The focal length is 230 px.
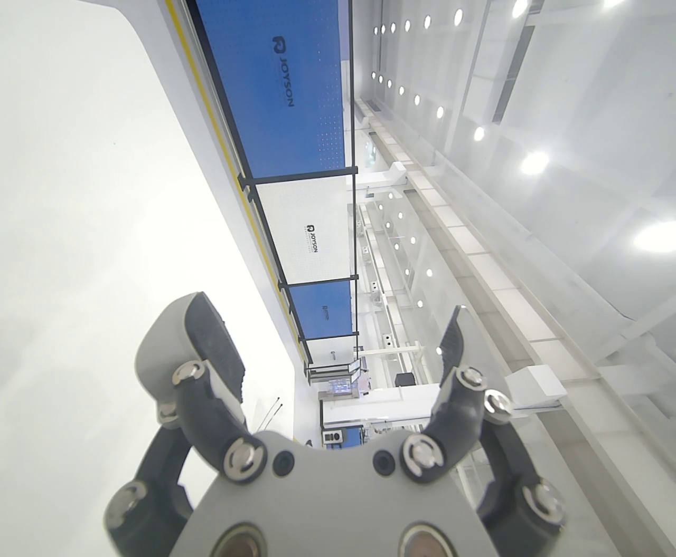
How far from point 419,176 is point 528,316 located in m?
3.535

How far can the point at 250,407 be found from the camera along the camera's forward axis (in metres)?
0.535

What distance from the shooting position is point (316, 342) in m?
3.024

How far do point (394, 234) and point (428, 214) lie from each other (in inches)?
37.18

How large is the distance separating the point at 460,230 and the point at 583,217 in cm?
173.1

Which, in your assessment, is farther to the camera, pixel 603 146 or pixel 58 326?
pixel 603 146

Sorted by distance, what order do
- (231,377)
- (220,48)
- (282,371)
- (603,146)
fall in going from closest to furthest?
(231,377)
(282,371)
(220,48)
(603,146)

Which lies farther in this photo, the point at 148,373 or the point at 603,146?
the point at 603,146

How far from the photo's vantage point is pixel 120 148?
0.705 ft

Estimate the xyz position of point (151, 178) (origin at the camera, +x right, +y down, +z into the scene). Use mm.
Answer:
(-191, -111, 253)

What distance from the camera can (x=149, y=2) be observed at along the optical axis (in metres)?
1.129

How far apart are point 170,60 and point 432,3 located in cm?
547.4

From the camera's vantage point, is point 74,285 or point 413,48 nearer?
point 74,285

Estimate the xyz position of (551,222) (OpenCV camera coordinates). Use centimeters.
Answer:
(276.6, -74.0, 292.6)

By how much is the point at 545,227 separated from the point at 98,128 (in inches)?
162.43

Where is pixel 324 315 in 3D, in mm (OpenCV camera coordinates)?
(-49, 386, 2721)

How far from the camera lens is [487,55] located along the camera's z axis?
10.972ft

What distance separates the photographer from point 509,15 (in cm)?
296.2

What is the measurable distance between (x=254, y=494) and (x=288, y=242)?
2.124 meters

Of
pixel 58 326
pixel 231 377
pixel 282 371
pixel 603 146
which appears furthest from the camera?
pixel 603 146

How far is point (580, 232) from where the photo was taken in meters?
2.653

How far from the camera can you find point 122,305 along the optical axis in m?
0.215

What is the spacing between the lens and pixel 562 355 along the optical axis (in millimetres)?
2834
